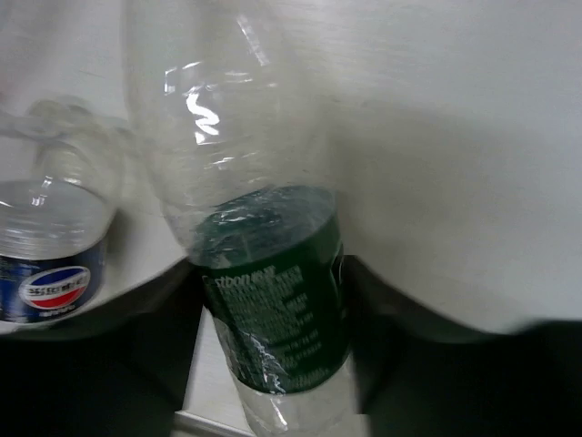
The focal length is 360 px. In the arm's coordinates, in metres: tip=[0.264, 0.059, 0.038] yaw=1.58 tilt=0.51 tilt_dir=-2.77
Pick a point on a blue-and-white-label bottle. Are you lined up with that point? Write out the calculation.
Blue-and-white-label bottle: at (50, 264)
Where the gripper would land: (276, 263)
Offset right in the image ≈ -0.091 m
Offset up in the image ≈ 0.001 m
Image right, in the arm's axes = (cos(yaw), sin(yaw)) = (cos(1.58), sin(1.58)) = (-0.009, 1.000)
Image up, in the arm's axes = (-sin(yaw), cos(yaw)) = (-1.000, -0.009)
Move = offset right * image right + offset up * image up = -0.091 * (-0.009, 1.000) + 0.001 * (-1.000, -0.009) = (0.000, -0.091) m
Target = tip + move = (0.264, 0.059) + (0.000, -0.091) = (0.264, -0.032) m
Length of the move = sqrt(0.000^2 + (-0.091)^2) = 0.091 m
Lined up (within 0.02 m)? 0.091 >= 0.02, so no
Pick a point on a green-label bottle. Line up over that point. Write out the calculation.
Green-label bottle: at (268, 273)
Where the gripper would land: (276, 263)
Offset right in the image ≈ 0.008 m (measured parallel to the ground, though from here the point appears left of the landing spot)
Offset up in the image ≈ 0.021 m (measured parallel to the ground, though from here the point appears below the landing spot)
Image right, in the arm's axes = (cos(yaw), sin(yaw)) = (cos(1.58), sin(1.58)) = (-0.009, 1.000)
Image up, in the arm's axes = (-sin(yaw), cos(yaw)) = (-1.000, -0.009)
Move = offset right * image right + offset up * image up = 0.008 * (-0.009, 1.000) + 0.021 * (-1.000, -0.009) = (-0.021, 0.008) m
Target = tip + move = (0.264, 0.059) + (-0.021, 0.008) = (0.243, 0.067) m
Length of the move = sqrt((-0.021)^2 + 0.008^2) = 0.022 m
Lined up before moving (within 0.02 m)? 0.022 >= 0.02, so no
